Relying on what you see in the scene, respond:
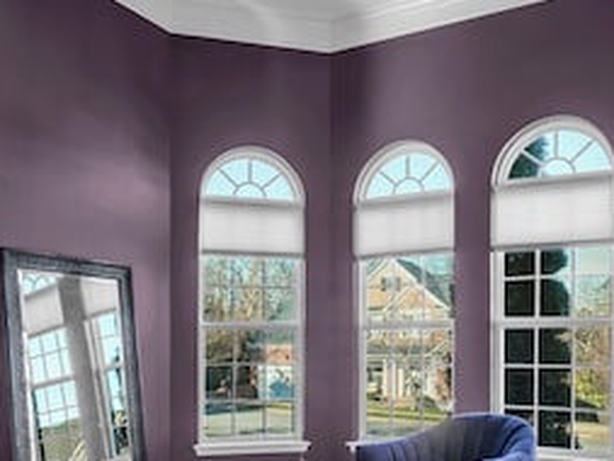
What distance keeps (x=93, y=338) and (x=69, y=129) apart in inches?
50.6

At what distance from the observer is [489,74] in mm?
5099

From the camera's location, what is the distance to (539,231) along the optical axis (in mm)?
4806

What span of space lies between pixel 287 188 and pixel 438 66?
1.38 meters

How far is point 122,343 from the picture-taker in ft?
15.5

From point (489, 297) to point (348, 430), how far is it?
1.43 metres

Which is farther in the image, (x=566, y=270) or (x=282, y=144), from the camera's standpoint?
(x=282, y=144)

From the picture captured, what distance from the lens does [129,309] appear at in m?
4.82

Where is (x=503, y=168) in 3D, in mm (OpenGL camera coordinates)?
(1323, 391, -4985)

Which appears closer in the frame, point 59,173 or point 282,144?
point 59,173

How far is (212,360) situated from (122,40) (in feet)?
7.44

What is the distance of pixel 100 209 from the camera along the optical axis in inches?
189

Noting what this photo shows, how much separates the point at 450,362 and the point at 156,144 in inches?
101

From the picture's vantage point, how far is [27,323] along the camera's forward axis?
4.15 meters

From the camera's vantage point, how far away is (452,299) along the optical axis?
16.5 ft

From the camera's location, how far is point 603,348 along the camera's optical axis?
14.8ft

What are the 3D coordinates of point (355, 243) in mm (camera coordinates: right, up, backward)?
(366, -121, -5462)

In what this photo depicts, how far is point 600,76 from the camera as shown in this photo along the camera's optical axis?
4691 mm

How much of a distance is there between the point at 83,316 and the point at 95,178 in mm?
906

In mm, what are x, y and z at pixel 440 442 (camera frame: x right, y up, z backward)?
(741, -1177, -3891)

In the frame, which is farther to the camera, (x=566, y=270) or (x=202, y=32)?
(x=202, y=32)
